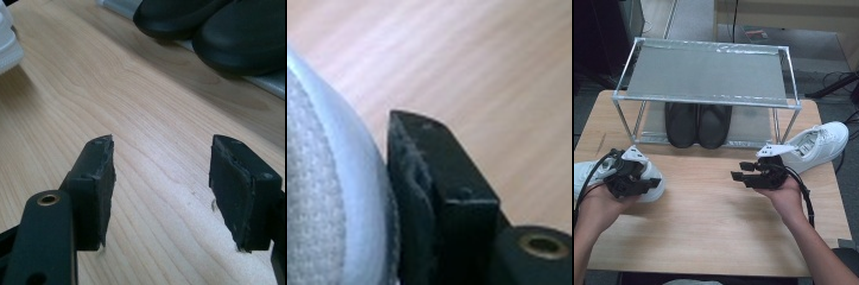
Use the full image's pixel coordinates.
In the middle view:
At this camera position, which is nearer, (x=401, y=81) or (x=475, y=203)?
(x=475, y=203)

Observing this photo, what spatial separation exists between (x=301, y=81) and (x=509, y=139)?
161 millimetres

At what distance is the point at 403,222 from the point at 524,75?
0.165 m

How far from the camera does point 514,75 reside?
24.3 cm

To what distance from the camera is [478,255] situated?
0.081 meters

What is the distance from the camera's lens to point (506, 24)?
251 millimetres

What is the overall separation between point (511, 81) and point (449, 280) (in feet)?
0.557

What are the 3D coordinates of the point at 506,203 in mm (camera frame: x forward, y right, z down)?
(223, 27, 23)

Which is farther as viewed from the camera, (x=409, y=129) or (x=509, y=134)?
(x=509, y=134)

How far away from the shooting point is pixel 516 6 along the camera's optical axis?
25.6 centimetres

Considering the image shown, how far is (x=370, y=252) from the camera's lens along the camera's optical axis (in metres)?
0.078

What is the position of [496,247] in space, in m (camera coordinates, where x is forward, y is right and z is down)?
(0.077, 0.008, 0.014)

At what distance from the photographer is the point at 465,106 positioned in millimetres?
232

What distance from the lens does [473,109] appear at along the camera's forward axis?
0.232 metres

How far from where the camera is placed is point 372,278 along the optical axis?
0.079 meters

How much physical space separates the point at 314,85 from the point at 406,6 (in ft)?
0.546
